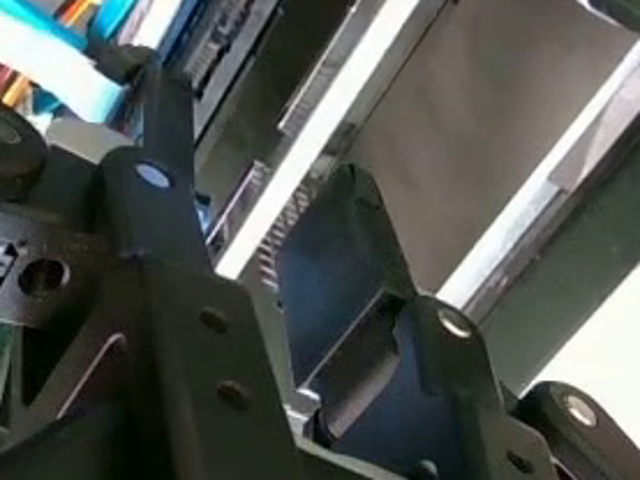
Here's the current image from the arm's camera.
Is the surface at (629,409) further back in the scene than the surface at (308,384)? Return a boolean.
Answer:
true
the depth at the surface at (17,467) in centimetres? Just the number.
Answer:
7.2
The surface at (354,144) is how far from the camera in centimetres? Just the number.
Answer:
35.1
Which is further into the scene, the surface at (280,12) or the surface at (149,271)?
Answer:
surface at (280,12)
